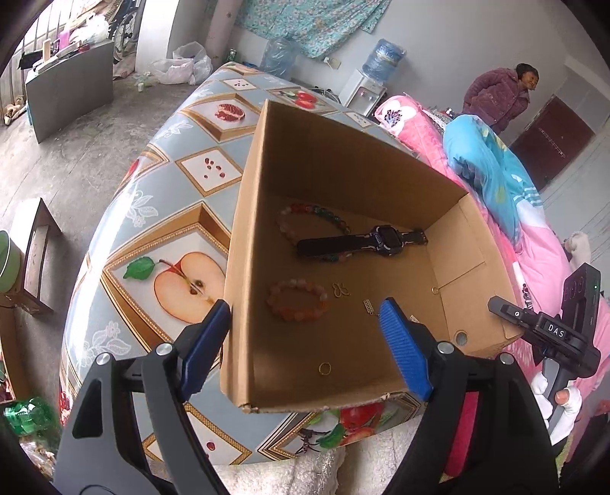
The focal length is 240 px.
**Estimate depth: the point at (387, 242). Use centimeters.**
29.2

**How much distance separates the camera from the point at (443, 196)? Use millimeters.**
294

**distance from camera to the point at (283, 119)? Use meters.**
0.192

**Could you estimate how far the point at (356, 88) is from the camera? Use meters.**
1.661

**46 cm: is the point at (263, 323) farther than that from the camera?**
no

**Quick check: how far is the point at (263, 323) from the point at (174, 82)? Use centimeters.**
164.9

